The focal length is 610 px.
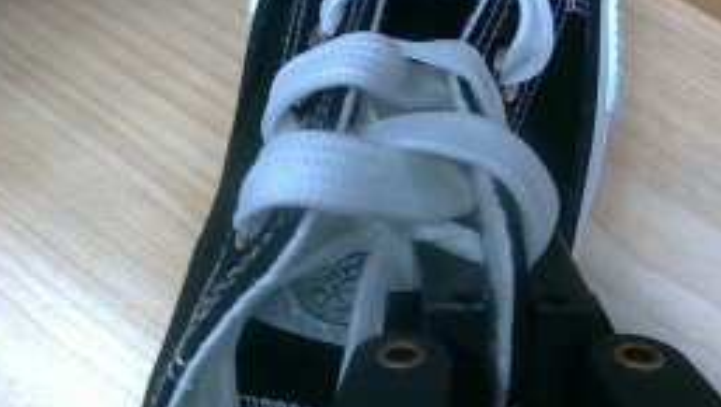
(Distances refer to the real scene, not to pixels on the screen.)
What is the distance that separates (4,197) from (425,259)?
0.131 m

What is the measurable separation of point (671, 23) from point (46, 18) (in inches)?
7.18

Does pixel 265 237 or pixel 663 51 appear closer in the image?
pixel 265 237

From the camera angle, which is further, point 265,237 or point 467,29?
point 467,29

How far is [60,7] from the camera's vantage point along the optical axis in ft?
0.623

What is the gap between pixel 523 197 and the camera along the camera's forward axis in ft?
0.300

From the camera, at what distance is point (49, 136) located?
0.579ft

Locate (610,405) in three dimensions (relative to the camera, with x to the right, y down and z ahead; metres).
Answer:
(0.027, 0.022, 0.063)

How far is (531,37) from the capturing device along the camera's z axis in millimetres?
134

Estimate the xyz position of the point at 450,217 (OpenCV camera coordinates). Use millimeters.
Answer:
(14, 2, 94)

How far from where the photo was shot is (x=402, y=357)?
0.243 feet

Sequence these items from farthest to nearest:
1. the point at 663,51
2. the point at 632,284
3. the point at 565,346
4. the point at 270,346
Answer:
the point at 663,51 > the point at 632,284 > the point at 270,346 > the point at 565,346

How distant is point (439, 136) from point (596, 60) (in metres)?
0.070

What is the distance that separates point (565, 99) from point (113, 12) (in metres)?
0.132

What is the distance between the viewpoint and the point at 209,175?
16.9 cm

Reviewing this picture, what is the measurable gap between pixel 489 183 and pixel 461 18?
5.3 centimetres

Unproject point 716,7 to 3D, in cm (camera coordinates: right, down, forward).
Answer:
(10.4, -5.7, 17.0)

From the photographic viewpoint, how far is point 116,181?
0.170 meters

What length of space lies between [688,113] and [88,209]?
0.165 metres

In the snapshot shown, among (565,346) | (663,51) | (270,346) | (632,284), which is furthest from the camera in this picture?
(663,51)

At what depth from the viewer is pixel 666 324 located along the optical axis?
14.6cm

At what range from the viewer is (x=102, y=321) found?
0.519 feet
